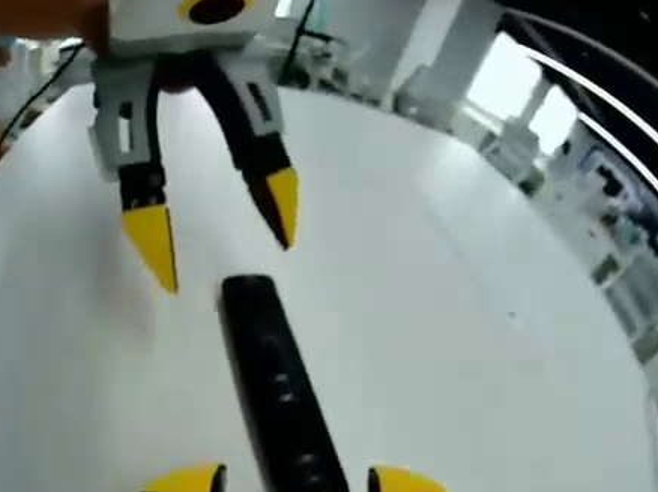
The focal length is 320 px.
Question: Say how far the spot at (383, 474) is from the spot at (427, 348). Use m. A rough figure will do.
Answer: roughly 0.17 m

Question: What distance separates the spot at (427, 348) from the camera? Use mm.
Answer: roughly 237 mm

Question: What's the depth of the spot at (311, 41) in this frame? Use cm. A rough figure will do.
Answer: roughly 176 cm

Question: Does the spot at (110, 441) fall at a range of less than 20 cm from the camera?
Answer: yes

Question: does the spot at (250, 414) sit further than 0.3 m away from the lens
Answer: no

